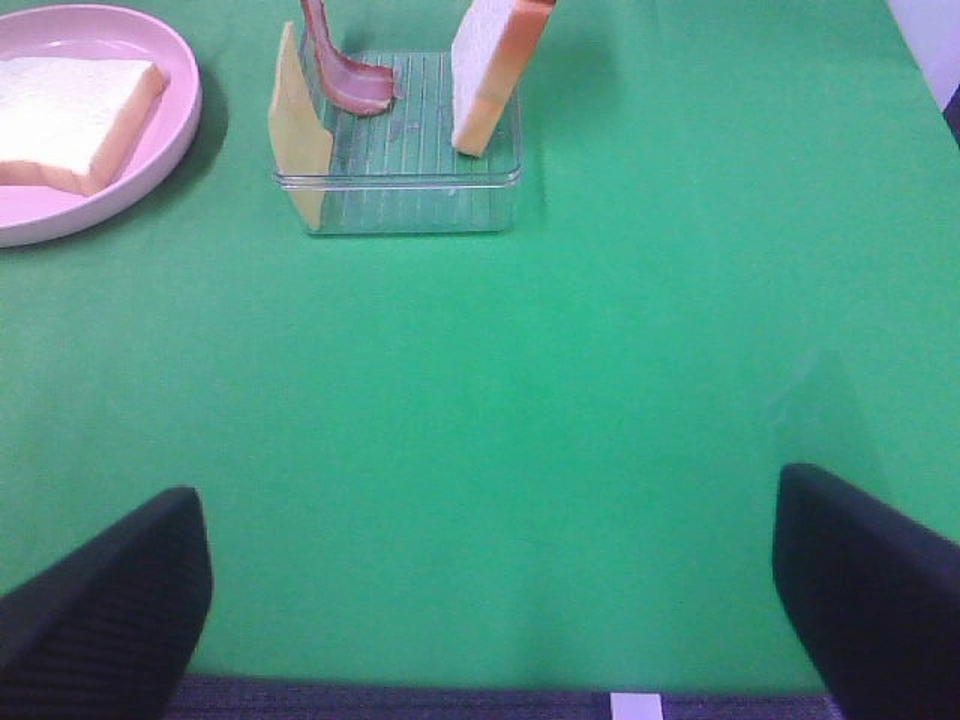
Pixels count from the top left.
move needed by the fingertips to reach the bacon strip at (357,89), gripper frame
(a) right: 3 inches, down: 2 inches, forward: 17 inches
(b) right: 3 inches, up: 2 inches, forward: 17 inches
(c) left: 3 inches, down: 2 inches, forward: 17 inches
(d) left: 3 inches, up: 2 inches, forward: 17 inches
d
